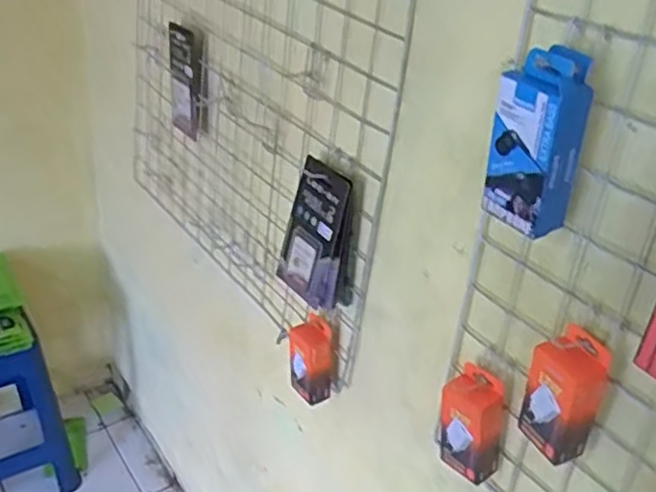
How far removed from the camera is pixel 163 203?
1333 millimetres

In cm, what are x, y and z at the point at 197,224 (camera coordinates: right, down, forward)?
(-22.4, -3.7, 120.7)

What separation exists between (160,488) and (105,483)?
0.139 metres

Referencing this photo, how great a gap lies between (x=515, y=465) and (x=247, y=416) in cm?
74.7

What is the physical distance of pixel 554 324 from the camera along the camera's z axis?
2.174 feet

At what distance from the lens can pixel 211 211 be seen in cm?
122.7

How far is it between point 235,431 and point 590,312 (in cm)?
98.2

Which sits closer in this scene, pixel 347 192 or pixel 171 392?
pixel 347 192

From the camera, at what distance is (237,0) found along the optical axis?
3.208 ft

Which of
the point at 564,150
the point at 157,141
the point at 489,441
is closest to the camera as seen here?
the point at 564,150

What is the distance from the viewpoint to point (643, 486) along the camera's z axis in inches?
25.36

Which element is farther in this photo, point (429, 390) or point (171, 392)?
point (171, 392)

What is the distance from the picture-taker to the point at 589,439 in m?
0.674

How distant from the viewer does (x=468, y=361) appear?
77.3cm

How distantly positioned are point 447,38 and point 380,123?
14.1 centimetres

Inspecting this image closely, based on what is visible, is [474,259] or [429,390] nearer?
[474,259]

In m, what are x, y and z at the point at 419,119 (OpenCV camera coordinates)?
(0.099, -0.137, 0.763)

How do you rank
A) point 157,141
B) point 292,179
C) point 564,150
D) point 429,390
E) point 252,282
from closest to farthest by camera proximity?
point 564,150 → point 429,390 → point 292,179 → point 252,282 → point 157,141

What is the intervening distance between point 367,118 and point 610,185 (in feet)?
1.057

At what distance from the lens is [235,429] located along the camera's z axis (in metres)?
1.459

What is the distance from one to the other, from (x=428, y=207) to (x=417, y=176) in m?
0.037

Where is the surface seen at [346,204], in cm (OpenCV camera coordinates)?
(2.3, -5.2, 87.0)

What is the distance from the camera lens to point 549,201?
59.5 centimetres
